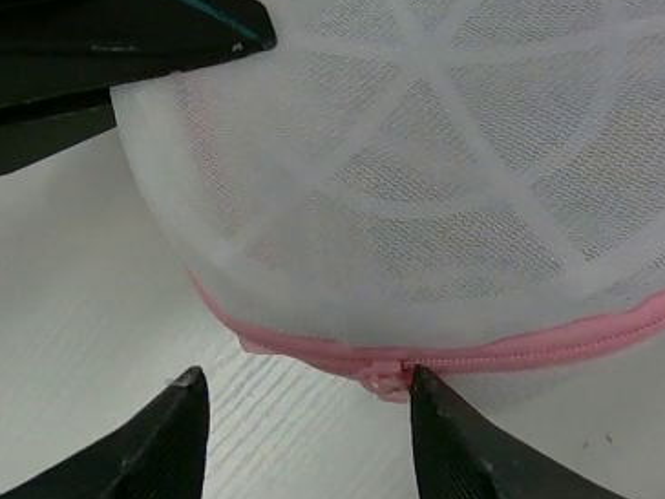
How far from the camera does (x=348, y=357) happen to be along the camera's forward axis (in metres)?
0.14

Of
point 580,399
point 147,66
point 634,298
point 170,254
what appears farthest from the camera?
point 170,254

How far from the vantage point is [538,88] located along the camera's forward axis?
5.99 inches

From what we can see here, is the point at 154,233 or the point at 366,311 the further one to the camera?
the point at 154,233

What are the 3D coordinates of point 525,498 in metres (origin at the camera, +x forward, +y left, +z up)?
(0.082, -0.023, -0.029)

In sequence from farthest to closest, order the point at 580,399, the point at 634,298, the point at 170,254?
the point at 170,254 → the point at 580,399 → the point at 634,298

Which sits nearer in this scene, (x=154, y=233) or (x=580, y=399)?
(x=580, y=399)

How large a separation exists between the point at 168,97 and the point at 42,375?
0.17m

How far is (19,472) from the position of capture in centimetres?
28.3

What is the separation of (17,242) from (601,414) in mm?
248

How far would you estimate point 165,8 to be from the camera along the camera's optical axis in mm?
167

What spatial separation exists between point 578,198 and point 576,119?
1.7 cm

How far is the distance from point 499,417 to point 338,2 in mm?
160

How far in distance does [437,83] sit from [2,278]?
0.23 m

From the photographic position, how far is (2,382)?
0.964 feet

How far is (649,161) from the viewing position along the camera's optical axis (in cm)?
14.3

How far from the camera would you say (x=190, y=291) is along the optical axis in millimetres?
291

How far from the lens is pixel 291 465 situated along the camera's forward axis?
0.27 meters

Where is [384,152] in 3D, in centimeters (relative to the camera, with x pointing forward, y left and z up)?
(15.5, -1.1, 2.1)

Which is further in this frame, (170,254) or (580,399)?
(170,254)

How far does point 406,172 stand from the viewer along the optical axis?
0.15 meters

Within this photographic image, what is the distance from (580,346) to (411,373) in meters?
0.03

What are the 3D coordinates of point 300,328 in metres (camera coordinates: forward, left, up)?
(0.146, 0.007, -0.016)
